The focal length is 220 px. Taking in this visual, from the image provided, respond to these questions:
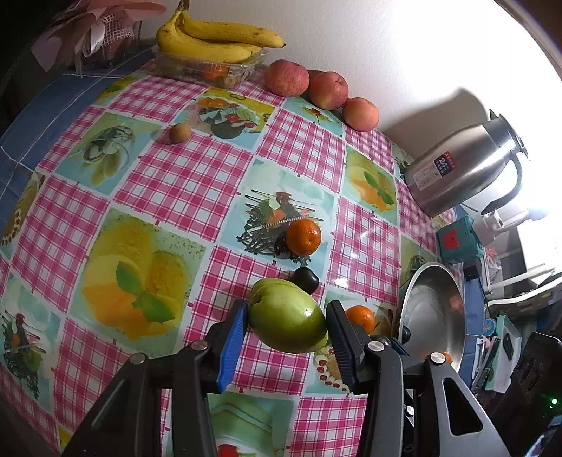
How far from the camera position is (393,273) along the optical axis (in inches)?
11.03

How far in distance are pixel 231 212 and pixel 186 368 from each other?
0.176 metres

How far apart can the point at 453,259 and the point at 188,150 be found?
0.490 m

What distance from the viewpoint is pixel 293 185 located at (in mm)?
257

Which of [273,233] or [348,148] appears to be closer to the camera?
[273,233]

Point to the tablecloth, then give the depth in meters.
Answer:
(183, 183), 0.204 meters

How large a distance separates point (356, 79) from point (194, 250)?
42.8 centimetres

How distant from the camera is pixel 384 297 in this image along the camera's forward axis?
0.855ft

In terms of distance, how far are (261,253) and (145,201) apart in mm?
133

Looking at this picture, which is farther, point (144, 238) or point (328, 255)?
point (328, 255)

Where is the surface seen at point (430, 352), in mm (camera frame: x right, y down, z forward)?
(245, 176, 270)

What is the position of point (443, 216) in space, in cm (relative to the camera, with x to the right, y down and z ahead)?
(38.6, -7.6, 41.7)

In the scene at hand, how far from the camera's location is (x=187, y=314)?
17.0cm

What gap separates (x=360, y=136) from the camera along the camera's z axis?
1.211ft

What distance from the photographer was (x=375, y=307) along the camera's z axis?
0.820 ft

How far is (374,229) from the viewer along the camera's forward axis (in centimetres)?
29.1

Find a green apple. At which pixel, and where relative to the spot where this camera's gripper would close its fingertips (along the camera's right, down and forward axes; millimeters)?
(286, 323), offset (1, 4, -24)

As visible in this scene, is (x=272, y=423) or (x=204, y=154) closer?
(x=272, y=423)

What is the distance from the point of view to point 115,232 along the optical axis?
0.161 metres
